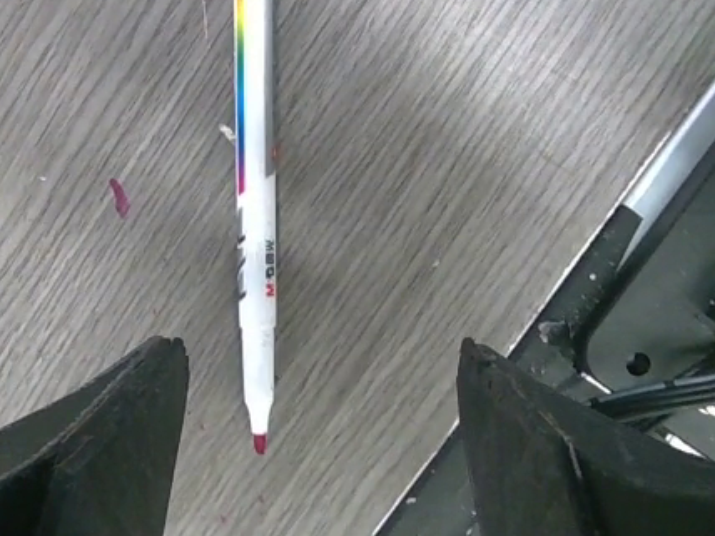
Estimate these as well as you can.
Tell me by how much pixel 296,423 is farther from the camera than pixel 156,429.
[A] 6 cm
[B] 10 cm
[C] 15 cm
[D] 23 cm
A
Distance of pixel 111,147 from the lens?
[A] 8 cm
[B] 18 cm
B
Where along the depth axis is the marker at pixel 251,209, counting from the camera?
[A] 17 cm
[B] 35 cm
[C] 149 cm
[D] 72 cm
A
Looking at this photo, what's the depth of pixel 568,134?
[A] 35 cm
[B] 18 cm
B
Estimate the distance between the camera and pixel 373,346.
[A] 51 cm
[B] 18 cm
[C] 30 cm
[D] 11 cm
B
depth of pixel 124,346
[A] 37 cm
[B] 18 cm
B
